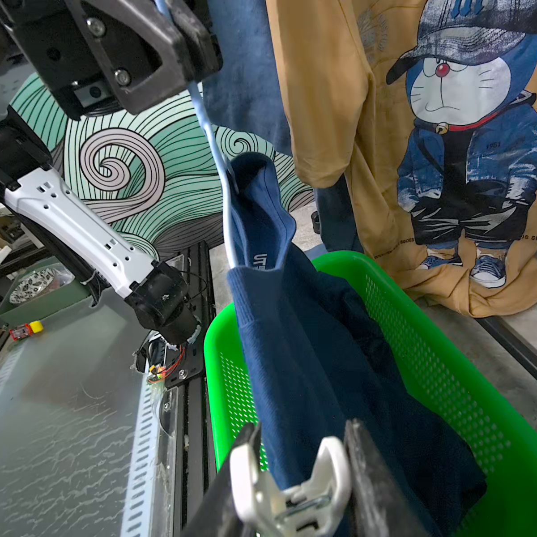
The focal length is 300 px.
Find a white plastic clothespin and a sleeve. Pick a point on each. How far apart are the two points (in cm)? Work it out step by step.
White plastic clothespin: at (317, 498), depth: about 7.4 cm
Sleeve: at (323, 70), depth: about 28.1 cm
Gap in the image plane: about 22.5 cm
Depth gap = 28.1 - 7.4 = 20.7 cm
Total distance = sqrt(gap in the image plane^2 + depth gap^2) = sqrt(22.5^2 + 20.7^2) = 30.6 cm
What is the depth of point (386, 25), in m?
0.304
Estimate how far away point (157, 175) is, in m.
0.728
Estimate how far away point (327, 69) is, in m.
0.281
